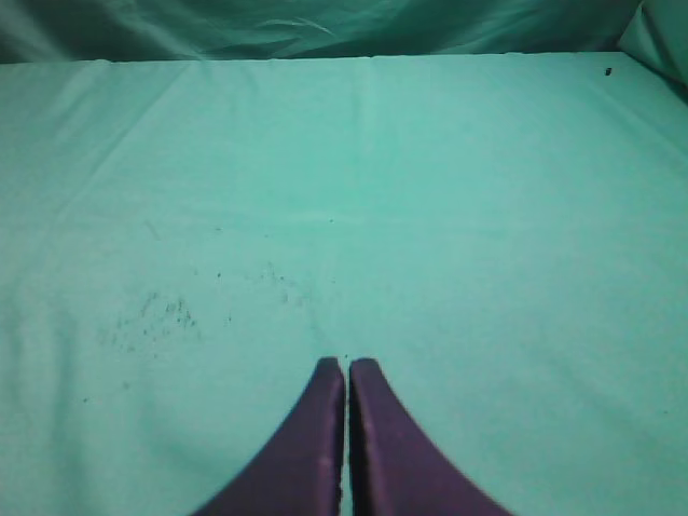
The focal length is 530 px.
Judging by depth only, is pixel (351, 338) nearer to the viewer than pixel (602, 419)?
no
Quick one: pixel (359, 200) nearer the lens than pixel (101, 418)?
no
Which is more close to camera, pixel (627, 22) or pixel (178, 377)?
pixel (178, 377)
What's the range from the camera to pixel (628, 161) in inches?
roughly 17.4 in
